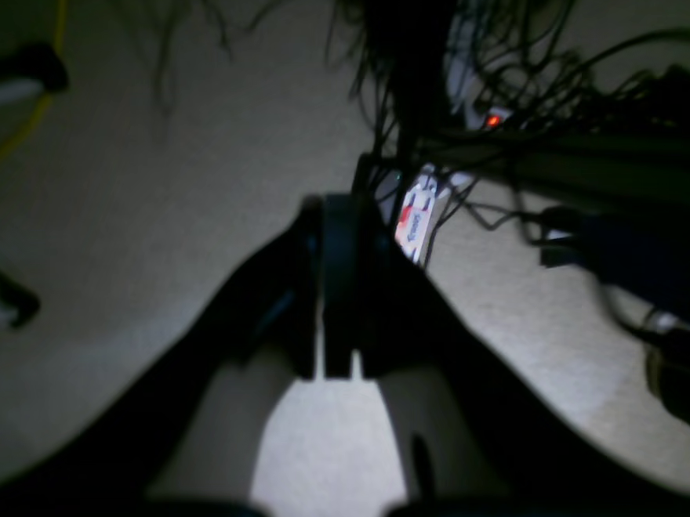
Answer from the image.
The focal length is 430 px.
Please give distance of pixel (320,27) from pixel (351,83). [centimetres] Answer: ~10.3 cm.
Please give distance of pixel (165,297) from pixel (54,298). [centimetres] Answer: ~21.4 cm.
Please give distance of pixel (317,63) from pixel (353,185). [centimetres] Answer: ~22.0 cm.
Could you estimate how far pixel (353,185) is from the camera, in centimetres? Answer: ~80.6 cm.
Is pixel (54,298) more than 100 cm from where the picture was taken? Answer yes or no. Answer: No.
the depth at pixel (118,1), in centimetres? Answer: ~68.6 cm.
